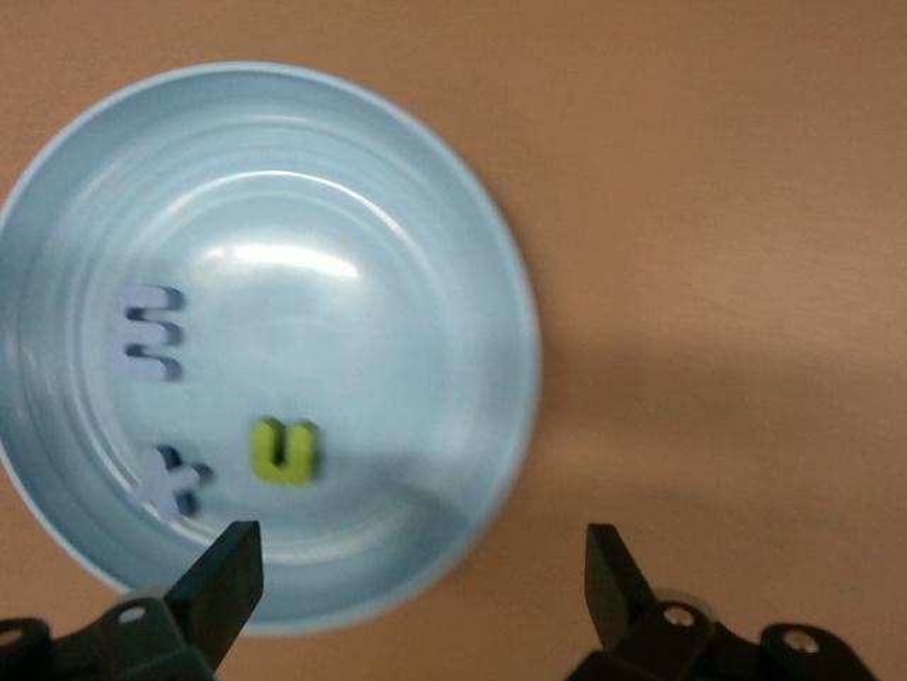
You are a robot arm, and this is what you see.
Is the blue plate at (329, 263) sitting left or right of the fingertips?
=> Left
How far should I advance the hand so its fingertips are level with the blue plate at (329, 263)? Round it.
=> Approximately 5 cm
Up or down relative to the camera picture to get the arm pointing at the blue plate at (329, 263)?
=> Up
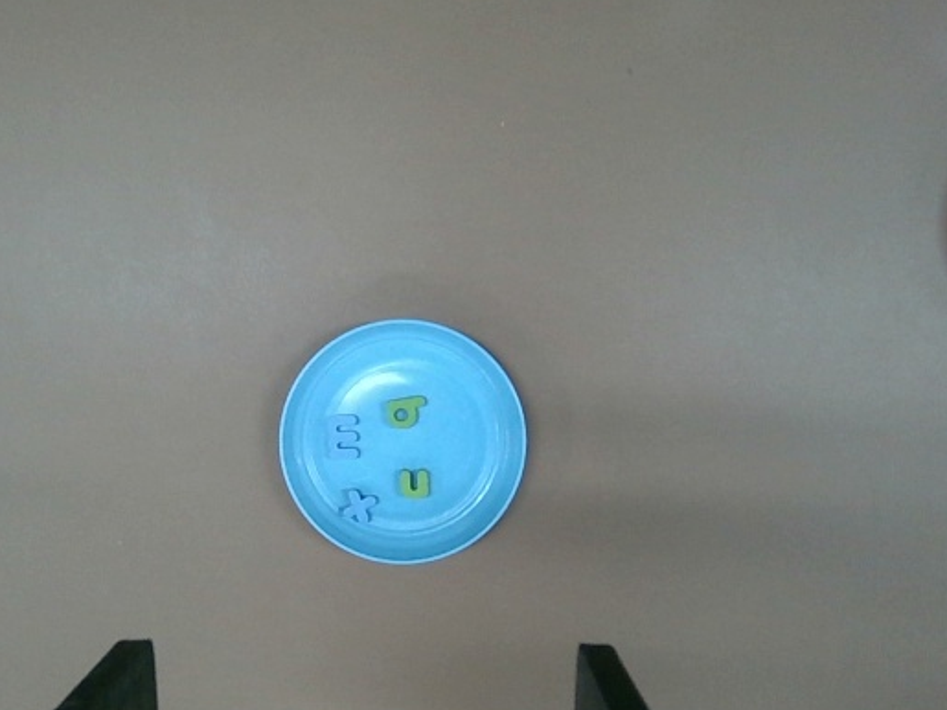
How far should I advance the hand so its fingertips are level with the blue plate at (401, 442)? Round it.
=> Approximately 44 cm
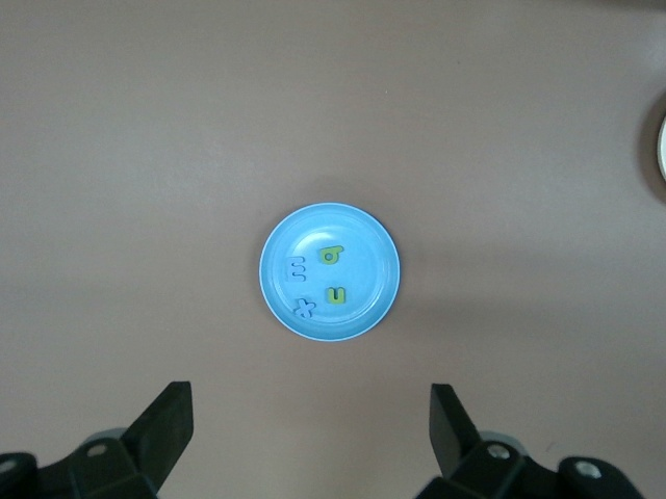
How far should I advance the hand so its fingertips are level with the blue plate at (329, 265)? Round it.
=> Approximately 43 cm
